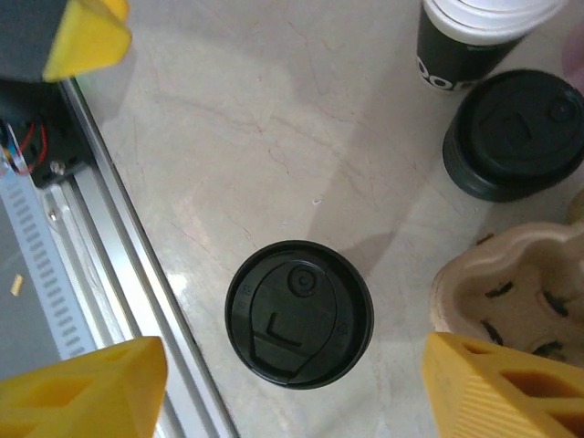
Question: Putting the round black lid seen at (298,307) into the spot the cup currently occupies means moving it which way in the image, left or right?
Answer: right

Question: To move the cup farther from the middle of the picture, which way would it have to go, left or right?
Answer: right

